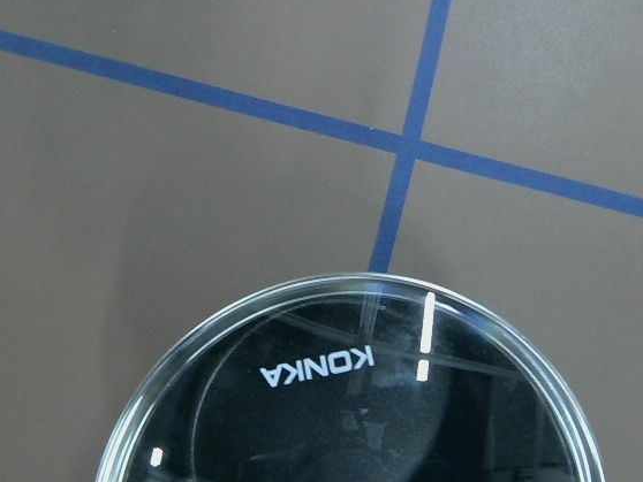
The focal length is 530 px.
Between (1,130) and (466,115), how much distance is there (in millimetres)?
238

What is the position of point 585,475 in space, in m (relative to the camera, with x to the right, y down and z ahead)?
(0.105, 0.094, 0.212)

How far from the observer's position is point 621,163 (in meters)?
0.280

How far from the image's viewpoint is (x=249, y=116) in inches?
10.88

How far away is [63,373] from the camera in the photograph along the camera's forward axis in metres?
0.268

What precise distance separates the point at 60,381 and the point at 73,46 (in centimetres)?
17.0

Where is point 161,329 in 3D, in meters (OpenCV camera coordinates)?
(-0.080, 0.045, 0.270)

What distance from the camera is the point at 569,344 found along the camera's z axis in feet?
0.901

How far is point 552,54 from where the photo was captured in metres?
0.282

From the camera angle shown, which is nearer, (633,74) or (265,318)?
(265,318)

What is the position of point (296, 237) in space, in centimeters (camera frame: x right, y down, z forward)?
(-1.3, -0.2, 27.4)

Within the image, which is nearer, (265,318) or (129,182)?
(265,318)

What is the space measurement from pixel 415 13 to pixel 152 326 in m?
0.212

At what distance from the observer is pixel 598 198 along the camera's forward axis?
279 mm

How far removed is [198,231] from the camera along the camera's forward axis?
273mm

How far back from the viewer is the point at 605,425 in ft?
0.896

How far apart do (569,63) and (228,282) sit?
0.214 meters

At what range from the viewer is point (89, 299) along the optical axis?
0.270 metres

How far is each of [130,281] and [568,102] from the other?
0.806 feet

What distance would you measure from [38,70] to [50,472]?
20.2cm
